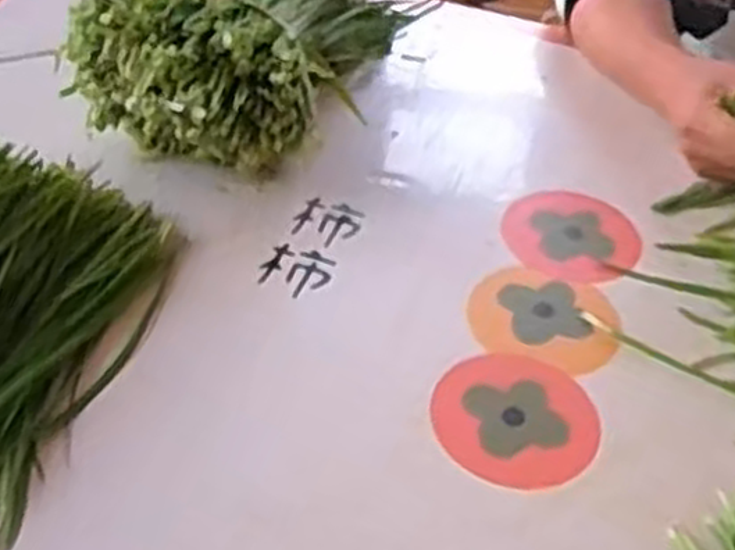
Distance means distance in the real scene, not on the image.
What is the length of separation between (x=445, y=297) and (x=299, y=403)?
129mm

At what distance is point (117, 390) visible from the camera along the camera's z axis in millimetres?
586

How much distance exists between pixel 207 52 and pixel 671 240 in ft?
1.131

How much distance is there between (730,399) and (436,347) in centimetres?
17.1

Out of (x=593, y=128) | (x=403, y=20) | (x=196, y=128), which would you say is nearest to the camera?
(x=196, y=128)

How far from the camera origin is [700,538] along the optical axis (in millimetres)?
542

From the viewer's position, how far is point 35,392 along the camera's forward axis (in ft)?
1.850

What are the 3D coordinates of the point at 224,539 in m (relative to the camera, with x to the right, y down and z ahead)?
(-0.076, 0.139, 0.529)

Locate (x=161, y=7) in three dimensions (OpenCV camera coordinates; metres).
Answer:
(-0.141, -0.182, 0.683)

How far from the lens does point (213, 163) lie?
29.70 inches

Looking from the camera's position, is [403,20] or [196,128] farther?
[403,20]

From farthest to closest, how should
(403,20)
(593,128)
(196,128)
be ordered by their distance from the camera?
(403,20), (593,128), (196,128)

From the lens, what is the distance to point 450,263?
693 millimetres

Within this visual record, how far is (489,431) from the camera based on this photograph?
59.1 centimetres

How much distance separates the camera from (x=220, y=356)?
2.022 feet

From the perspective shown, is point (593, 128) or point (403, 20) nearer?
point (593, 128)

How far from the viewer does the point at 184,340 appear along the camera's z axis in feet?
2.045

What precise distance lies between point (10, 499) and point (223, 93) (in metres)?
0.304

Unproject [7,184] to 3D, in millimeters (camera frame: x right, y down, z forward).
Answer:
(-231, -58, 634)

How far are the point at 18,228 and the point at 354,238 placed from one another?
0.227 metres

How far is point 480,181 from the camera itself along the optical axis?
2.543ft

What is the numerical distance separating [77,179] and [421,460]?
292 mm

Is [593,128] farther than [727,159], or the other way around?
[593,128]
